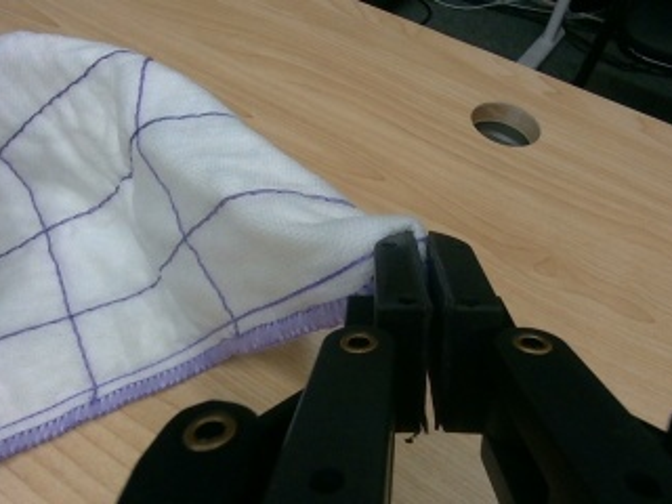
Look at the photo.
Operator: distance camera point column 11, row 72
Robot: 213 mm
Operator: If I'm looking through this camera, how far away is point column 341, row 351?
Robot: 70 mm
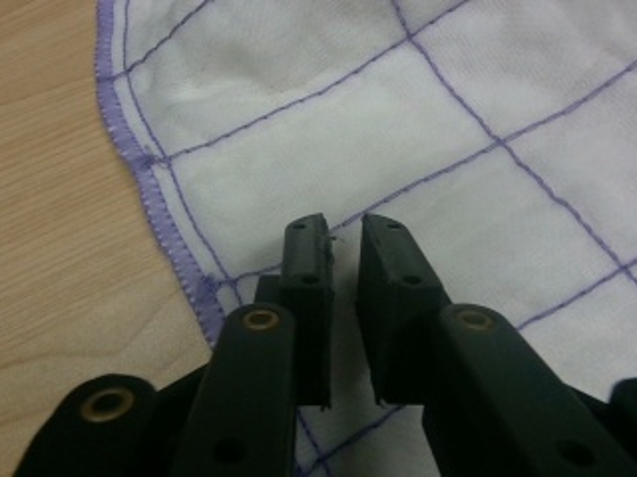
Operator: distance camera point column 588, row 128
Robot: 129 mm
Operator: If I'm looking through this camera, how far away is point column 335, row 158?
Robot: 130 mm
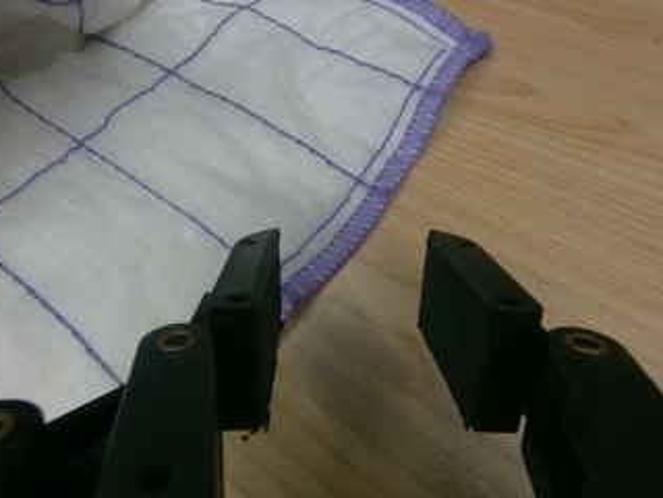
Operator: distance camera point column 135, row 115
Robot: 159 mm
Operator: If I'm looking through this camera, how far away is point column 311, row 326?
Robot: 124 mm
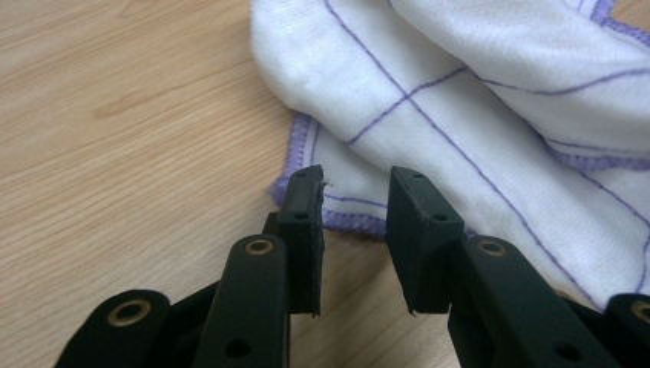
Operator: distance camera point column 282, row 117
Robot: 136 mm
Operator: If I'm looking through this camera, how far away is point column 48, row 345?
Robot: 98 mm
